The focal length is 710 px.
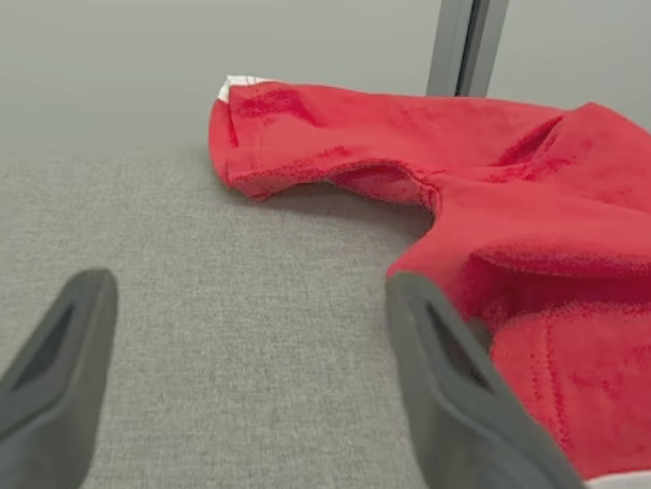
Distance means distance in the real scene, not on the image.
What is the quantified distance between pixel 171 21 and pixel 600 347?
1.824 ft

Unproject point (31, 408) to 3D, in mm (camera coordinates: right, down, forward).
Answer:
(-32, 18, 75)

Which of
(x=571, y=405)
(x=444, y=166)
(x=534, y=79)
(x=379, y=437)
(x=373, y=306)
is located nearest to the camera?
(x=571, y=405)

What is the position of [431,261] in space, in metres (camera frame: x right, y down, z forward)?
(0.033, 0.005, 0.225)

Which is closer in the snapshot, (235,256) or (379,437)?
(379,437)

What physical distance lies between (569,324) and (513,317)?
23 mm

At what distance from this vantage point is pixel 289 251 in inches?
12.10

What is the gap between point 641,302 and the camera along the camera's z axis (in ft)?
0.658

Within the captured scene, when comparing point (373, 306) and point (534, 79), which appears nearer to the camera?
point (373, 306)

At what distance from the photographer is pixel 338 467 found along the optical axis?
0.212m

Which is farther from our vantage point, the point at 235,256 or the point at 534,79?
the point at 534,79

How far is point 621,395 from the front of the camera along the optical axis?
0.186 meters

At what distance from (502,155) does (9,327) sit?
0.218 m

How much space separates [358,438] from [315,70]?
0.520 meters

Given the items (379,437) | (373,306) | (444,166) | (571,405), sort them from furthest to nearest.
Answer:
(444,166) > (373,306) > (379,437) > (571,405)

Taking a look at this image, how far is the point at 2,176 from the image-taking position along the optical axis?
1.174 ft

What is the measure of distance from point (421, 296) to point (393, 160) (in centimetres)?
22.6

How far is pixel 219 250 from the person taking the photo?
306 millimetres

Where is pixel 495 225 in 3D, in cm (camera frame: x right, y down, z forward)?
(5.5, -0.6, 23.5)

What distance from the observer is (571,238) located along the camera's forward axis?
21.2 cm

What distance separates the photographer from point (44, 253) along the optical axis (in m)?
0.295

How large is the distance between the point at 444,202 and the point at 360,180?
6.1cm

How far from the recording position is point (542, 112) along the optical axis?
1.082ft
